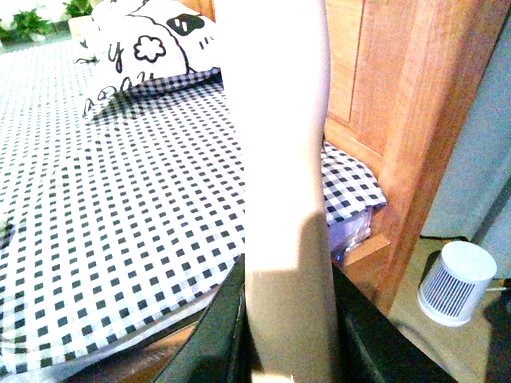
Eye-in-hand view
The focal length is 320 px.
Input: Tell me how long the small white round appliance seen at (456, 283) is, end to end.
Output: 22.9 cm
